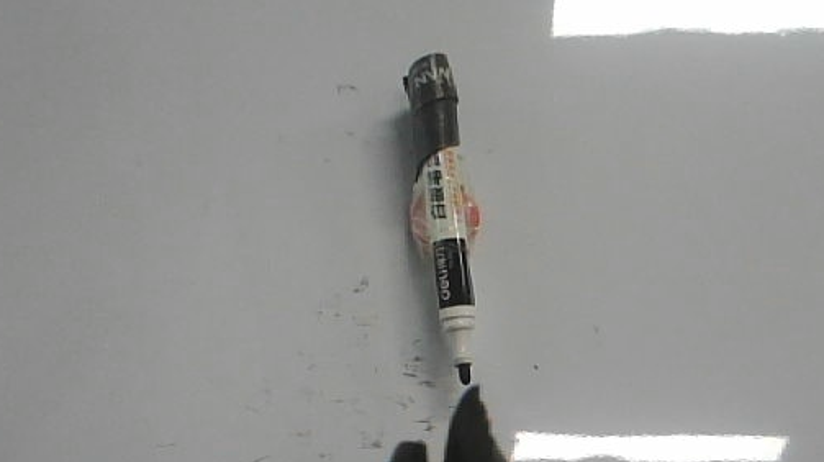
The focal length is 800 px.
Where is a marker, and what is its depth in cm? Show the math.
Position in the image: (444, 230)
Opposite edges: (412, 227), (478, 214)
Apparent size = √((478 - 412)² + (227 - 214)²) = 67 px
Actual size ≈ 2.9 cm
Distance from the camera = focal length · actual size / apparent size = 800 · 2.9 / 67 = 34.6 cm
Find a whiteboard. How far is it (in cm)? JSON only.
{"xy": [122, 205], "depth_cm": 35.3}
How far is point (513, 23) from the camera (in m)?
0.370
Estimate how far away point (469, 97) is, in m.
0.364
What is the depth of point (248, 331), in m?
0.341
